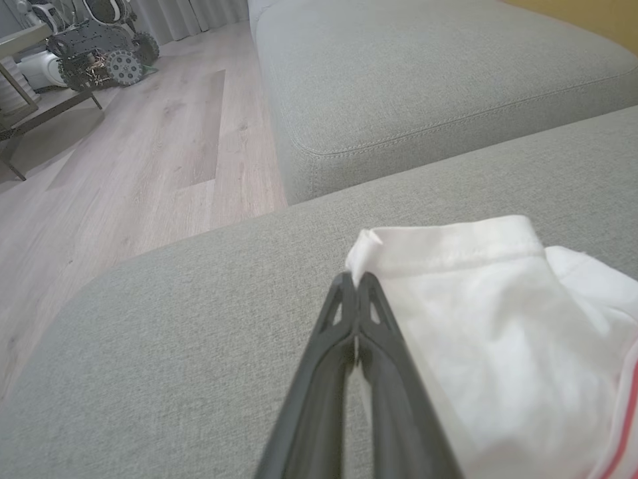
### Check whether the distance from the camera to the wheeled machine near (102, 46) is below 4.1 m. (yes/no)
yes

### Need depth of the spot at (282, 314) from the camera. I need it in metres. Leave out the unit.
0.21

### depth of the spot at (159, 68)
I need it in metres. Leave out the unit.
2.37

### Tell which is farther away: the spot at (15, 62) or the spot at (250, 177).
spot at (15, 62)

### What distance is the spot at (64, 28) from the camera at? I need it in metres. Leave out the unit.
2.51

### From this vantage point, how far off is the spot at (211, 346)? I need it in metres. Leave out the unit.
0.21

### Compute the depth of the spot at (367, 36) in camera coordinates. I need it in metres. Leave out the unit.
0.62

